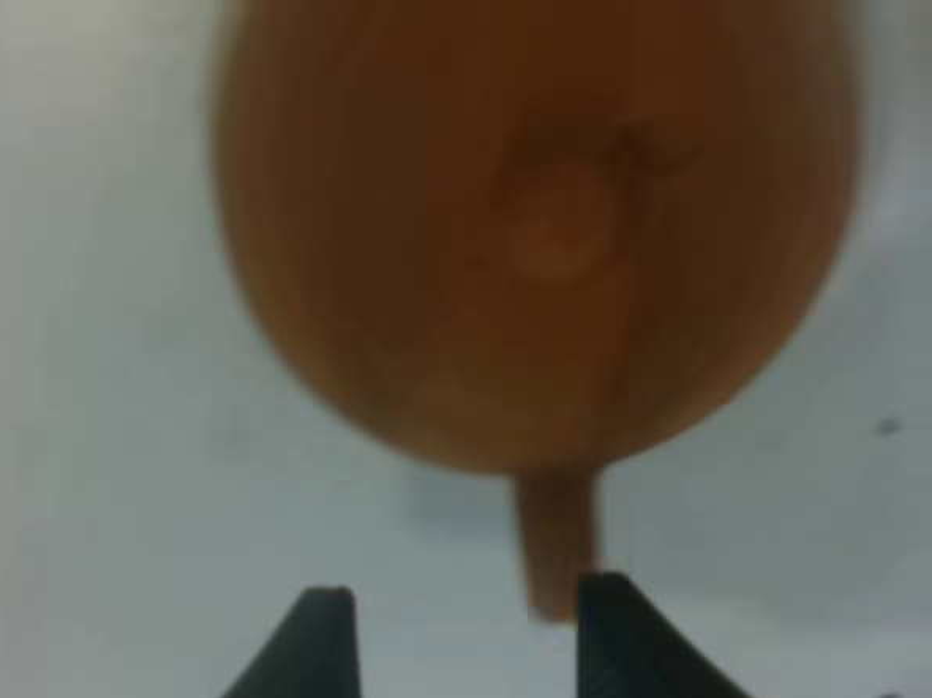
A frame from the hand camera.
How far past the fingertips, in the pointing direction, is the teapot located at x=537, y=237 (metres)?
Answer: 0.078 m
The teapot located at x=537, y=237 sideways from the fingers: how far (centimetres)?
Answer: Right by 2.0 cm
